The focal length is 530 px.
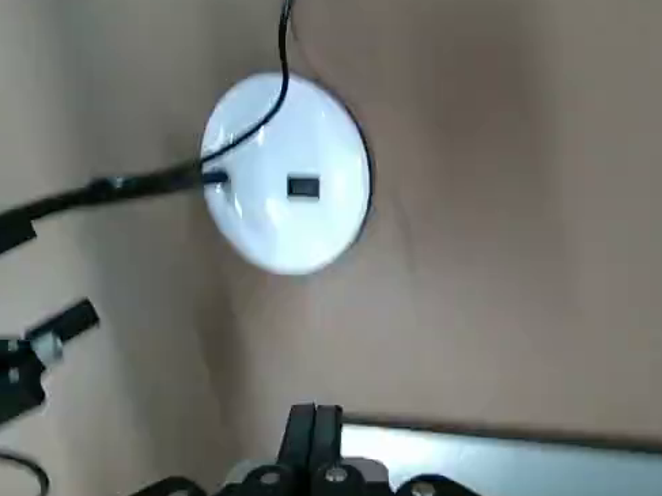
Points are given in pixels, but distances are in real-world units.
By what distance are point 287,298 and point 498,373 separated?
16.5cm

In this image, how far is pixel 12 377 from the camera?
294mm

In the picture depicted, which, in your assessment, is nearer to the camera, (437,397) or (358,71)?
(358,71)

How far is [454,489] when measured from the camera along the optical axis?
0.102m

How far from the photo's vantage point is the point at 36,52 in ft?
1.614

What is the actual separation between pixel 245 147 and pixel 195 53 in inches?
3.45

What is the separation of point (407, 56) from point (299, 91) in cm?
7.6

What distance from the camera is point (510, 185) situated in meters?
0.306

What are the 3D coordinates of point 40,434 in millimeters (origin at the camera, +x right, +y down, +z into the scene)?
(-360, 231, 661)

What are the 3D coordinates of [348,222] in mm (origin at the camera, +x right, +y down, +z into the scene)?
(12, -17, 355)

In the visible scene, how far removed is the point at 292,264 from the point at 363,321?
66mm

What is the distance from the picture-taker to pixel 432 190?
0.331 m

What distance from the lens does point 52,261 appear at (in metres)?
0.558

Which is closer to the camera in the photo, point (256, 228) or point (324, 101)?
point (324, 101)

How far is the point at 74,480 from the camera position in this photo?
64.5 centimetres

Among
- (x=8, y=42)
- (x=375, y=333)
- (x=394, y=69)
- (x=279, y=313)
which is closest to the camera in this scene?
(x=394, y=69)

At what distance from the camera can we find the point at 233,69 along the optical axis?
386mm

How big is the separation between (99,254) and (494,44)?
1.331 ft

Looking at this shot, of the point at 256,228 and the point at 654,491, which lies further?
the point at 256,228

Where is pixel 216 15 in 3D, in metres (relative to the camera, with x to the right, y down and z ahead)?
(-0.083, -0.169, 0.382)

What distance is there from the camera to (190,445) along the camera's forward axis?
51.4cm

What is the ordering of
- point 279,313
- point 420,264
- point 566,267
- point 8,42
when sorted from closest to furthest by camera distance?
point 566,267
point 420,264
point 279,313
point 8,42

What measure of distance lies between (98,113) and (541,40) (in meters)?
0.372
